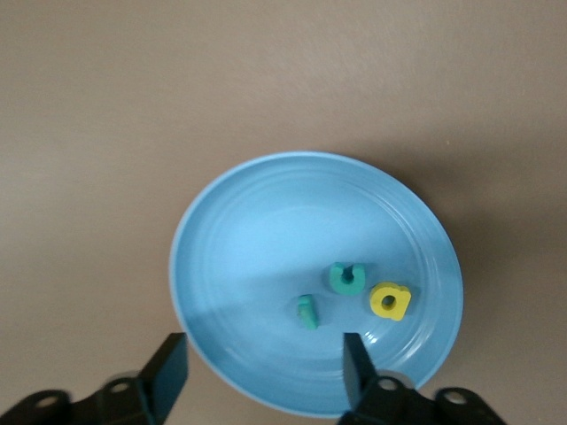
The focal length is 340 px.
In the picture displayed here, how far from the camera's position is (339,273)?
0.235 meters

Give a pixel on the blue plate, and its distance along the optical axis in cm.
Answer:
(266, 230), 24.4 cm

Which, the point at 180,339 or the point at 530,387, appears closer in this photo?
the point at 180,339

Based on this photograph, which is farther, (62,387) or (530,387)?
(62,387)

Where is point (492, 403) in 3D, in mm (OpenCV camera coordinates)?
(151, 137, 250)

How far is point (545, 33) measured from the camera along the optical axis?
0.602 feet

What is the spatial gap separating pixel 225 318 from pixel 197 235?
71 mm

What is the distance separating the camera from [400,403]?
102 mm

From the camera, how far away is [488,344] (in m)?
0.238

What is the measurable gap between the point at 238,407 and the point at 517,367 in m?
0.222

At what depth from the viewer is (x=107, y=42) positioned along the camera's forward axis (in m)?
0.234

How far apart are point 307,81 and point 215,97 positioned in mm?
63

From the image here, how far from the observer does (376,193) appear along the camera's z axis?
21.4 cm

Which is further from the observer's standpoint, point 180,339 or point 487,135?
point 487,135

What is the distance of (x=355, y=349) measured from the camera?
13.7 centimetres

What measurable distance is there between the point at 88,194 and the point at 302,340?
0.671 ft

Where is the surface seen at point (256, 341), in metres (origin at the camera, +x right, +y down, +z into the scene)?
(-0.023, 0.099, 0.270)

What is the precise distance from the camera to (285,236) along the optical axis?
242mm
